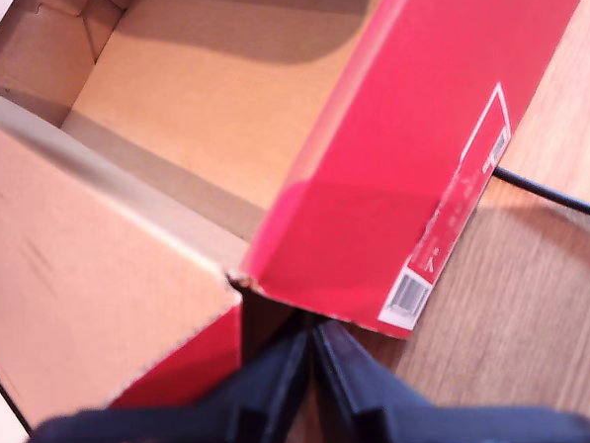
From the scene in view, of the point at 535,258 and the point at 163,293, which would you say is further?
the point at 535,258

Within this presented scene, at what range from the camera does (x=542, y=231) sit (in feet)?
0.56

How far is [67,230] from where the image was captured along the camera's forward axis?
144mm

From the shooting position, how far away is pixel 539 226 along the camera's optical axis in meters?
0.17

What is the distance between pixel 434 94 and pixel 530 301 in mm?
100

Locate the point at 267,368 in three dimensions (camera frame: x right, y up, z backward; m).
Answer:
(-0.006, -0.031, -0.093)

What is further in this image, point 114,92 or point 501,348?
point 114,92

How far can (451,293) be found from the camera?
0.596 ft

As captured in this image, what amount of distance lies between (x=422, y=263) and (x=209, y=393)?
0.09 metres

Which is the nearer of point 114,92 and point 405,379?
point 405,379

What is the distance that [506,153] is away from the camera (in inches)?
7.21

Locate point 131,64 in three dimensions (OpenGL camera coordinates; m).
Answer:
(-0.123, 0.118, -0.341)

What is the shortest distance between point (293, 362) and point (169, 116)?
228 mm

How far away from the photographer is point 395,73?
93mm

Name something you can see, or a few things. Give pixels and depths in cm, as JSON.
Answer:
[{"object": "shoebox", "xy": [386, 176], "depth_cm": 10.6}]

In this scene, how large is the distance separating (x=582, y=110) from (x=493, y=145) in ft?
0.15

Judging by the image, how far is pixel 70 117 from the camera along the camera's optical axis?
364 mm

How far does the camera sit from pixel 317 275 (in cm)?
9.9
